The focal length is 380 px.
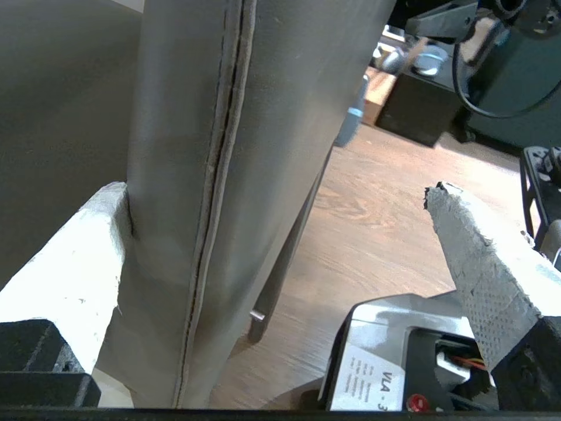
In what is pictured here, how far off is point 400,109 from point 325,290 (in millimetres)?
927

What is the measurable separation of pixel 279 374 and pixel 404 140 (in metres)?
1.257

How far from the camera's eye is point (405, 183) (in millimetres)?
1460

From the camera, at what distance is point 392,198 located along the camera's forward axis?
1.367 m

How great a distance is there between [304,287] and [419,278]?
0.361 meters

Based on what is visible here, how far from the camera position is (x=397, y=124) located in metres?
1.631

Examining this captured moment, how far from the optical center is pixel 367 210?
1277 mm

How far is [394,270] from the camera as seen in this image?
110.6 cm

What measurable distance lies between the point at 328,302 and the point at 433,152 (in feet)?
3.397

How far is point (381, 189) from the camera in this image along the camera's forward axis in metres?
1.392

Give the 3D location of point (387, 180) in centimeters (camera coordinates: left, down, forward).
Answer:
(-39.1, -10.9, 144.4)

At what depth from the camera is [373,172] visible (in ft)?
4.795

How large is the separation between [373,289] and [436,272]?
0.240 meters

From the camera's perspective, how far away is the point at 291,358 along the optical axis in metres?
0.821

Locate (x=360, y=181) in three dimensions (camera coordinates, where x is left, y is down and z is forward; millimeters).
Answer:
(-283, -104, 1398)

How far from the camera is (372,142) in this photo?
1639 millimetres

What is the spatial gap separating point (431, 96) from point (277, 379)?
1260 mm

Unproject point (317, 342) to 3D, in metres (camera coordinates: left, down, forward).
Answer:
(-0.080, 0.298, 0.865)
